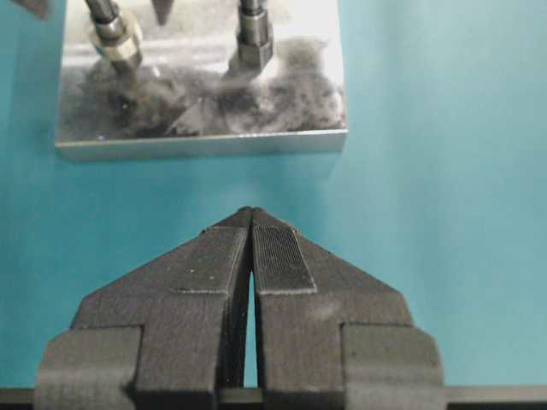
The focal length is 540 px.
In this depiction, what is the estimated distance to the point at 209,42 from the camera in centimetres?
27.4

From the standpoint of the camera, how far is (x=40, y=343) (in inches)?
10.00

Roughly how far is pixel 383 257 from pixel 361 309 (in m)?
0.181

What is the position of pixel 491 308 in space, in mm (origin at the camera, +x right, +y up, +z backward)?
(105, -49, -251)

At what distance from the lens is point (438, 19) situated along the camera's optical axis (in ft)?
0.971

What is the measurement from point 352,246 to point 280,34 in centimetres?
11.2

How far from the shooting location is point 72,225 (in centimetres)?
27.0

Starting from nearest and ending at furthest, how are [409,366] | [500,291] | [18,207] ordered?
1. [409,366]
2. [500,291]
3. [18,207]

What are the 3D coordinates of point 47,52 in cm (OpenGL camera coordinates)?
(-11.9, 8.3, -30.0)

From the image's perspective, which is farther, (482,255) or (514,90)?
(514,90)

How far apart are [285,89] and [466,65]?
0.100 meters

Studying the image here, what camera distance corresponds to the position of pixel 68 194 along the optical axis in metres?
0.275

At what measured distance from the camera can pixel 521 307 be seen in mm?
250

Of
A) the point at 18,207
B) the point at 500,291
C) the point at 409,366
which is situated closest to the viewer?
the point at 409,366

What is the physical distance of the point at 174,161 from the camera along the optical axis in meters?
0.278

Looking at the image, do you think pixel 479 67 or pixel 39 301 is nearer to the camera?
pixel 39 301

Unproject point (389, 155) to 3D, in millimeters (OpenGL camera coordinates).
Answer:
(63, 23, -274)

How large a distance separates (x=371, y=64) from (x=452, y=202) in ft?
0.278

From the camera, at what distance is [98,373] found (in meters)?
0.074

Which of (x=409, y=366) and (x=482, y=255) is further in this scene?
(x=482, y=255)

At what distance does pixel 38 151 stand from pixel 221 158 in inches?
3.79

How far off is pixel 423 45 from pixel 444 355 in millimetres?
161

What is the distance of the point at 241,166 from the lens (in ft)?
0.904
